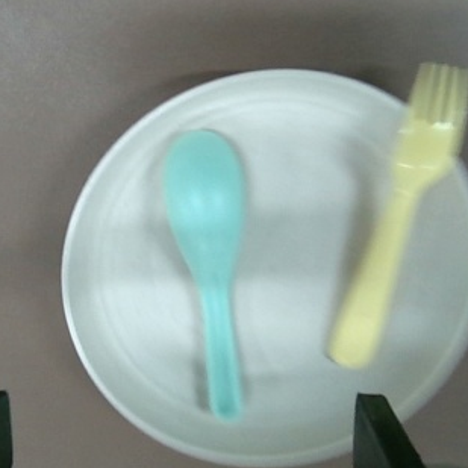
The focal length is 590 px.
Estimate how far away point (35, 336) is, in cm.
30.0
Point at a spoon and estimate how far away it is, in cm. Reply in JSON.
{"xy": [203, 167], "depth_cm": 26.2}
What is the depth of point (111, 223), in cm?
28.1
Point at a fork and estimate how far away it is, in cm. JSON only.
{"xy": [432, 129], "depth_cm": 25.0}
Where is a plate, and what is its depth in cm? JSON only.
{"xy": [311, 132], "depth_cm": 27.7}
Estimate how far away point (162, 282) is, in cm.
29.5
